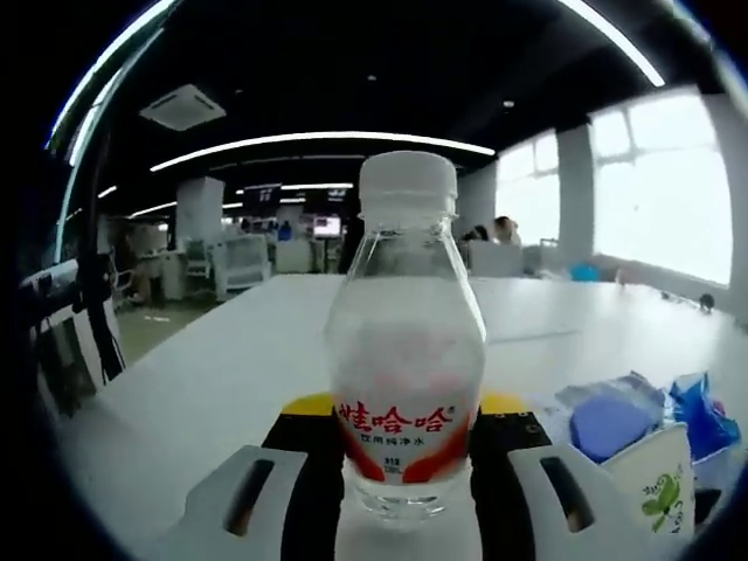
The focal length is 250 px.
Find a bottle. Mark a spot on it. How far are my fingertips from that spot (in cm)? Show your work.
Where the fingertips would meet: at (393, 384), depth ≈ 12.4 cm
Bottle: at (406, 330), depth ≈ 6.6 cm
Forward = object depth - fingertip depth = 6.6 - 12.4 = -5.8 cm
Right of the fingertips ≈ 0.5 cm
Down from the fingertips ≈ -3.9 cm
Total distance = √(forward² + right² + down²) = √((-5.8)² + 0.5² + (-3.9)²) = 7.0 cm
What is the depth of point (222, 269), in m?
2.202
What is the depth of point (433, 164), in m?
0.066
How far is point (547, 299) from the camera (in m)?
0.643
